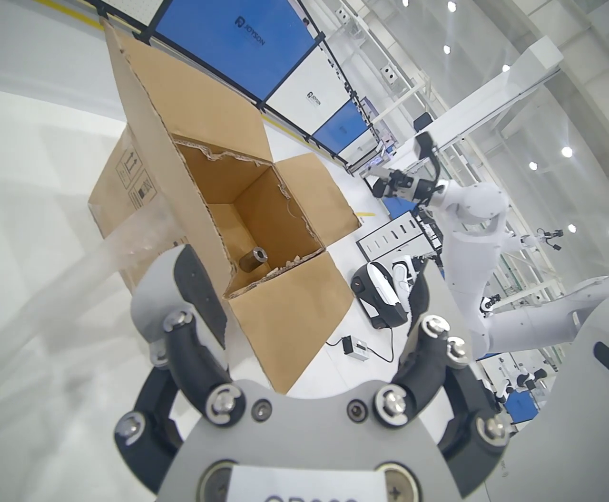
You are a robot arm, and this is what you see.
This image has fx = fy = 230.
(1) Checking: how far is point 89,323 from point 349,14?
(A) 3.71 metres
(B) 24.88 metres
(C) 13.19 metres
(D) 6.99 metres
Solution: (D) 6.99 metres
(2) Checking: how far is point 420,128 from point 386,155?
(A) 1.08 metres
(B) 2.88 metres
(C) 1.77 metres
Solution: (A) 1.08 metres
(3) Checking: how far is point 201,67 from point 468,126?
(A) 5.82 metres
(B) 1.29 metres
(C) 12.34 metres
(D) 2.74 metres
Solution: (A) 5.82 metres
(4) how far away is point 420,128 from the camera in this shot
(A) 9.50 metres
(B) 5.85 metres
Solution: (B) 5.85 metres
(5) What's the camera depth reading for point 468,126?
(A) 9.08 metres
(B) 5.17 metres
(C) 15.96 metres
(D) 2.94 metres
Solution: (B) 5.17 metres
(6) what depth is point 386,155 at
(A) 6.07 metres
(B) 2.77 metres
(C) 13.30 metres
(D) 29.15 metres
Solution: (A) 6.07 metres
